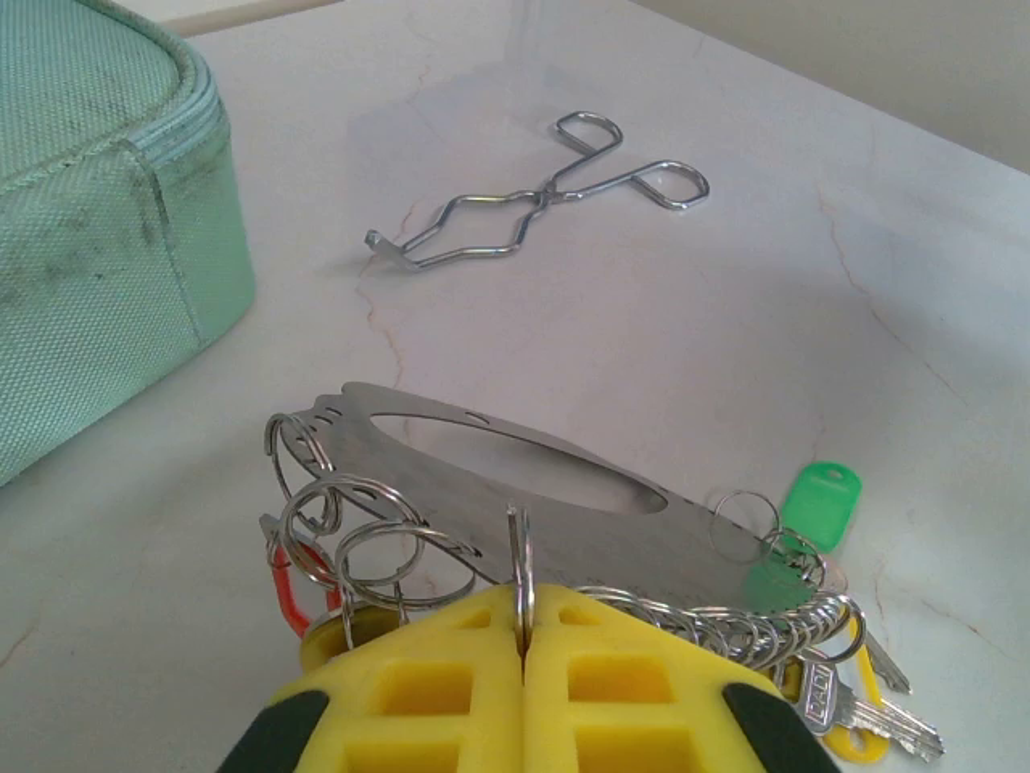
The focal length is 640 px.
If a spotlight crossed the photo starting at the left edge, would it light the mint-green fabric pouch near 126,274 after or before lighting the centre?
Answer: before
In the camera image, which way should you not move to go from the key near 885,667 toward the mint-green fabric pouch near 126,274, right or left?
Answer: right
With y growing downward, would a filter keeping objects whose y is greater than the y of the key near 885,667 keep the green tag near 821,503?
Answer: no
